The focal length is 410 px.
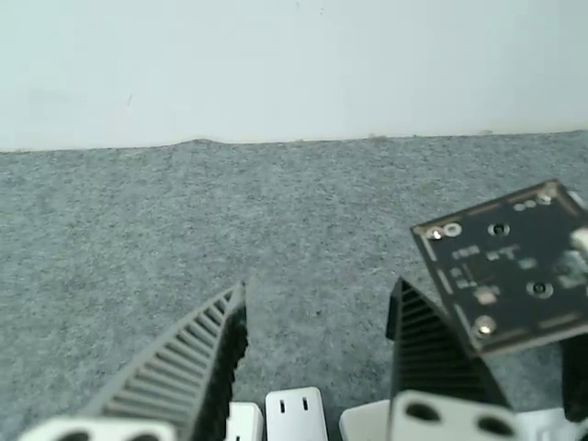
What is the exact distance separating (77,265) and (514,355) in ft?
1.005

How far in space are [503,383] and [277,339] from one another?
13.5 cm

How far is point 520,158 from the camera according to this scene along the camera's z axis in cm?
41.4

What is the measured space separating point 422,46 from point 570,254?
32.6cm

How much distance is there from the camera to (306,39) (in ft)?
1.204

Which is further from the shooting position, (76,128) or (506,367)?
(76,128)

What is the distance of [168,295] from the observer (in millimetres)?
291

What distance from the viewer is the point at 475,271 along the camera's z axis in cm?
11.0

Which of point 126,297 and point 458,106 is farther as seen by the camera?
point 458,106

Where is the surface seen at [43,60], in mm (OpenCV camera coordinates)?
(-220, -143, 368)

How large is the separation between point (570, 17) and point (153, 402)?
45.1 centimetres

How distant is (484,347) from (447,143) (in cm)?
37.6

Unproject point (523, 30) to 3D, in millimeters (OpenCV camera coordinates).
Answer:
(208, -171, 373)

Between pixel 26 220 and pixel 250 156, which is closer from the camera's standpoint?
pixel 26 220

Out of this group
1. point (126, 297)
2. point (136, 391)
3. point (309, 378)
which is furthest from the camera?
point (126, 297)

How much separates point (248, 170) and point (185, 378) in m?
0.329

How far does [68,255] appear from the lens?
32.0cm

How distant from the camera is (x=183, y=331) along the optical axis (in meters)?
0.101

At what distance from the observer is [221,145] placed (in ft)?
1.430

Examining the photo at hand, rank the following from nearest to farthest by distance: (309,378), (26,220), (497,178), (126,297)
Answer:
(309,378) → (126,297) → (26,220) → (497,178)

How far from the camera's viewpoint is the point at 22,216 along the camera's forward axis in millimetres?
356

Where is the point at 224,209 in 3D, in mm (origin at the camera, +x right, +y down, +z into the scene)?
(-59, -10, 361)

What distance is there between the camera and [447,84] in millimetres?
405
